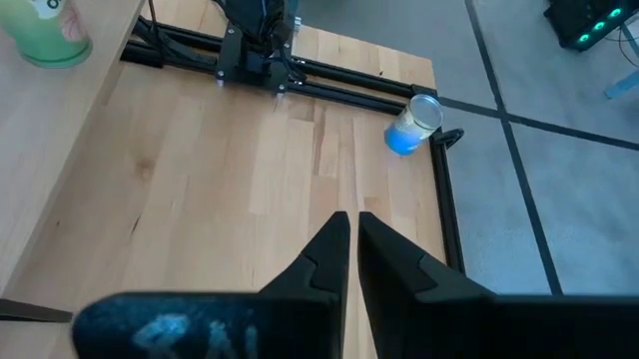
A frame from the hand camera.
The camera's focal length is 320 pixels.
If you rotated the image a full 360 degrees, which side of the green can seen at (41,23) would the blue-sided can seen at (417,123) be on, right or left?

Right

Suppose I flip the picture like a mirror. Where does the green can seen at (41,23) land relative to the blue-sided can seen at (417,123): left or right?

Right

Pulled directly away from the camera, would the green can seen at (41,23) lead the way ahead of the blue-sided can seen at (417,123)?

No

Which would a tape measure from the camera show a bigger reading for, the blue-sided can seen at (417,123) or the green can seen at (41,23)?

The blue-sided can

